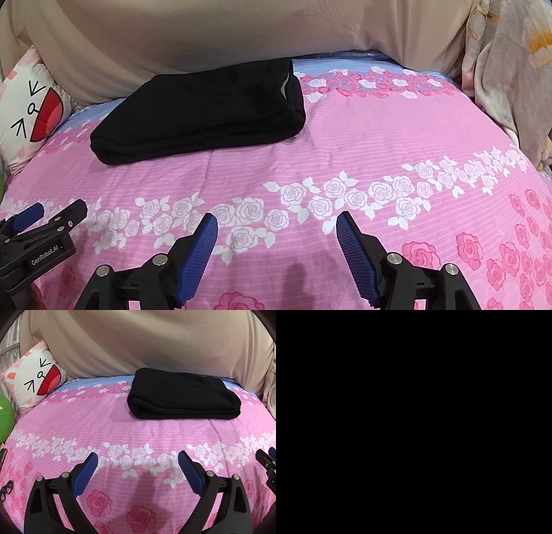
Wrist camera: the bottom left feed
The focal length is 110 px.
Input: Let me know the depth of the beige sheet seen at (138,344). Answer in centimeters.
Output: Maybe 31.6 centimeters.
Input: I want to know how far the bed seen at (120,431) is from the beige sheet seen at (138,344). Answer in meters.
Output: Around 0.323 meters.
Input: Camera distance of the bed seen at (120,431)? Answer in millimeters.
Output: Looks like 206 millimeters.
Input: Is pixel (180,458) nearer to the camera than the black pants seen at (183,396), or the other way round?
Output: pixel (180,458)
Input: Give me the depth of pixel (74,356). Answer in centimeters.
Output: About 37.8 centimeters.
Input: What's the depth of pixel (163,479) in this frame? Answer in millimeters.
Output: Depth: 128 millimeters.
